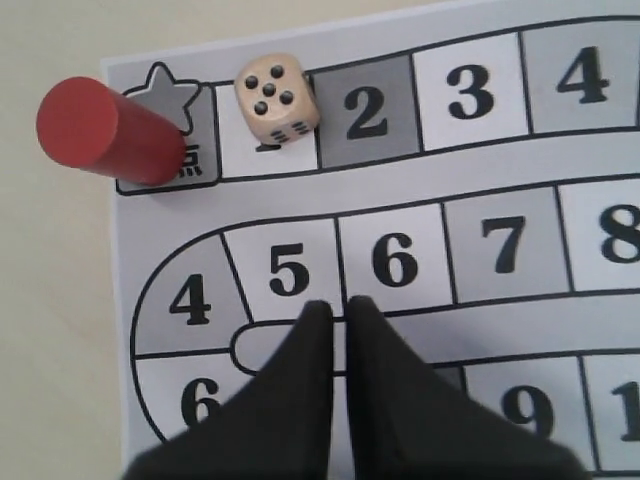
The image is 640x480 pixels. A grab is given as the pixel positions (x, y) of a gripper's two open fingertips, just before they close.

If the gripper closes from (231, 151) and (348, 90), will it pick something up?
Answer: Yes

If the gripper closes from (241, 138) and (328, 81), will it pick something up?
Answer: Yes

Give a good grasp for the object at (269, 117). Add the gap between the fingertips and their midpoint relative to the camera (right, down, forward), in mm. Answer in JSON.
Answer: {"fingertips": [[230, 129], [336, 84]], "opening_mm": 52, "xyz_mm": [-16, -51, 222]}

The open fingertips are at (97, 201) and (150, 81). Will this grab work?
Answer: Yes

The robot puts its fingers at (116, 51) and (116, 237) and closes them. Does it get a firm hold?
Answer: Yes

